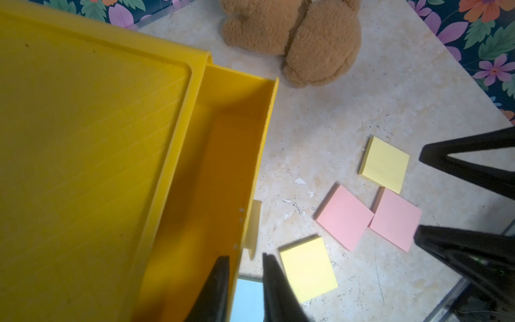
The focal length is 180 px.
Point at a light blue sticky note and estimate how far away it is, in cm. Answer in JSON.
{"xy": [249, 302], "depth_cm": 27.9}
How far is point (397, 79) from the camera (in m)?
0.389
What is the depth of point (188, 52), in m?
0.103
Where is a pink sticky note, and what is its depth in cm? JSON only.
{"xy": [344, 218], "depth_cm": 31.7}
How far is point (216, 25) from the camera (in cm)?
37.3
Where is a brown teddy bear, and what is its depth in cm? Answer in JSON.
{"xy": [313, 32], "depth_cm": 26.5}
